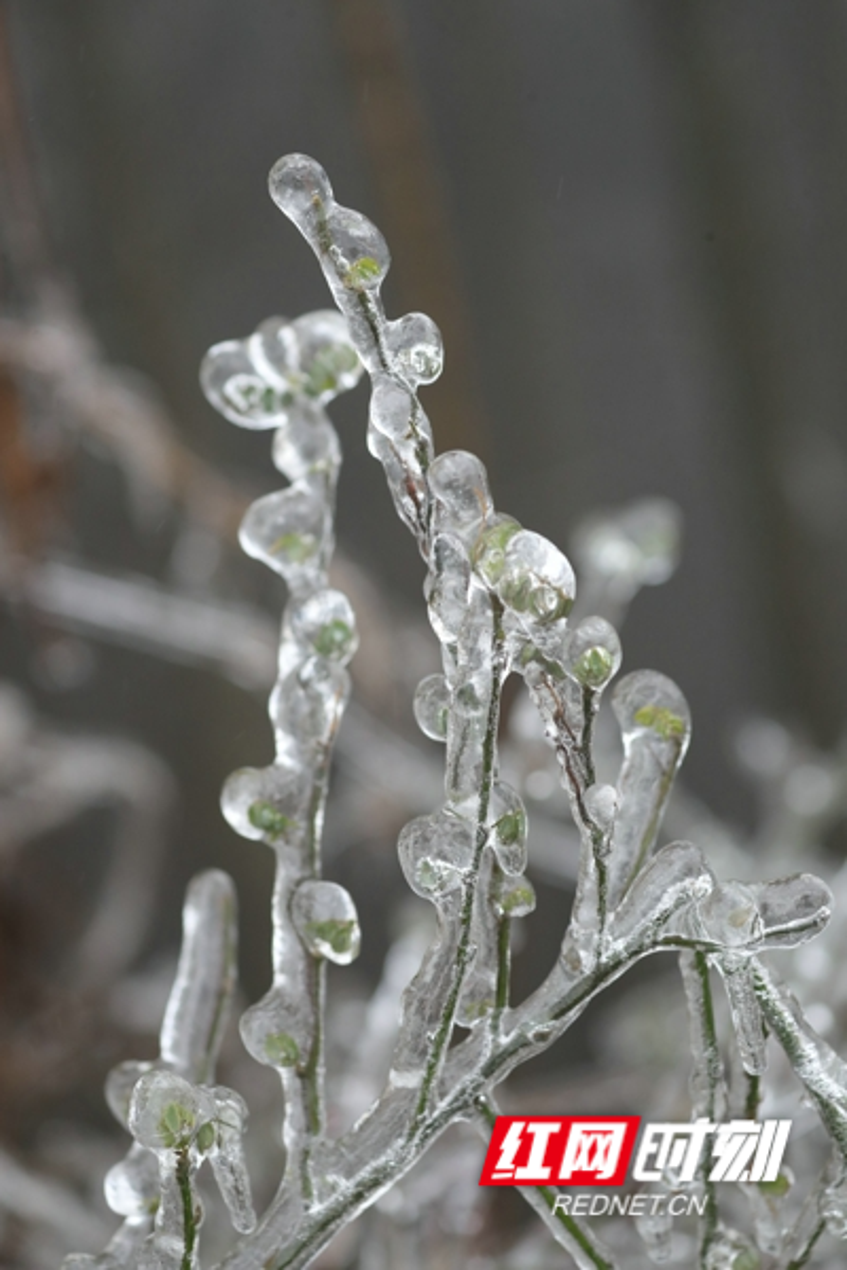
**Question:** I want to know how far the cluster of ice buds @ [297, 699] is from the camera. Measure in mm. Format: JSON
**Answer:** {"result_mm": 188}

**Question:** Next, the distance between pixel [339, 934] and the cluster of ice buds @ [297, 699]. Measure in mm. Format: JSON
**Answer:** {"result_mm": 23}

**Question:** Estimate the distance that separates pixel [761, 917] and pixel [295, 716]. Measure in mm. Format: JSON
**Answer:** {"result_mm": 47}

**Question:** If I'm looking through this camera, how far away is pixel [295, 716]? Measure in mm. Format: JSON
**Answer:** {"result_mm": 188}

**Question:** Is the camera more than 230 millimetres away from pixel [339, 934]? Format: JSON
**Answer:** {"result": false}

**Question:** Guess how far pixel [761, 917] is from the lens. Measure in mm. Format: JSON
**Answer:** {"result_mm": 167}

